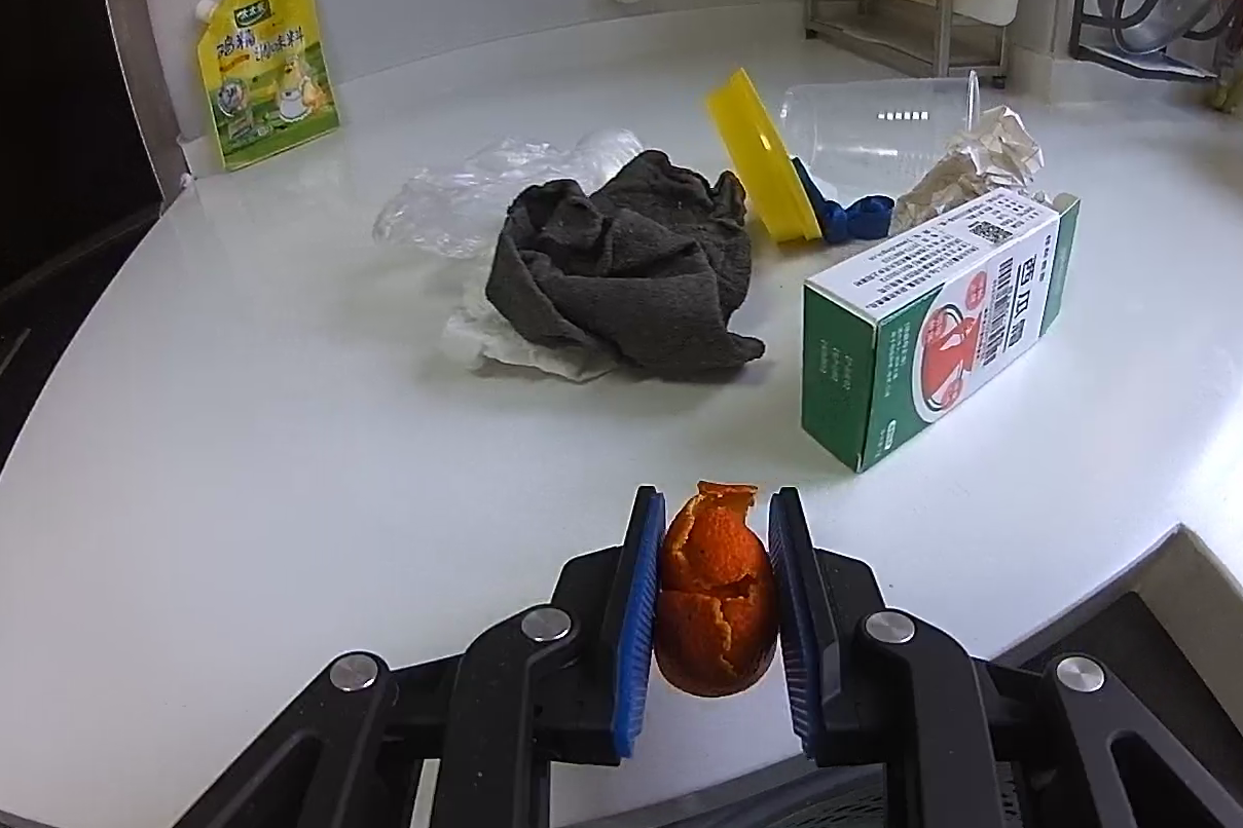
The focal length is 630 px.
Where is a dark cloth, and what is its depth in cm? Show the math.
Pixel: (625, 267)
Endpoints: (501, 224), (748, 288)
Size in pixels = √((748 - 501)² + (288 - 224)²) = 255 px
Real size ≈ 8.4 cm
Depth = focal length × real size / size in pixels = 630 × 8.4 / 255 = 20.8 cm
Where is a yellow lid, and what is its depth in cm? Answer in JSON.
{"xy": [759, 154], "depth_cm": 22.1}
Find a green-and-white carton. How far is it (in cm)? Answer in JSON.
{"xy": [934, 329], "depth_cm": 15.7}
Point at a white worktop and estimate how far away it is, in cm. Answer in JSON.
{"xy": [255, 503], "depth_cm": 16.3}
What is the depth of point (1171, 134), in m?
0.412
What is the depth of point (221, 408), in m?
0.198
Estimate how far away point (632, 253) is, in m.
0.198
